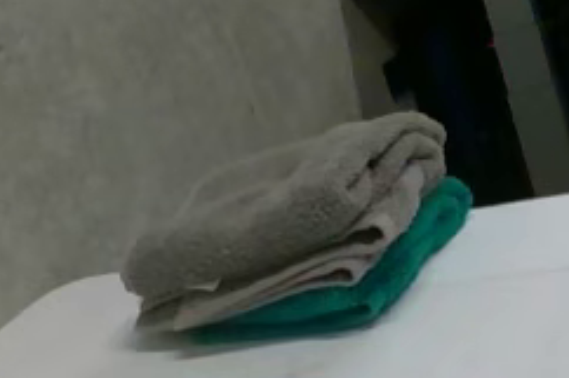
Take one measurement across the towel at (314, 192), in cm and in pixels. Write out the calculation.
Real span ≈ 24.5 cm
Endpoints: (123, 274), (443, 137)
Span in the image = √((443 - 123)² + (274 - 137)²) = 348 px
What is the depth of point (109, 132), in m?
1.084
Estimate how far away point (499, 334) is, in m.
0.535
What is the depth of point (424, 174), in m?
0.626
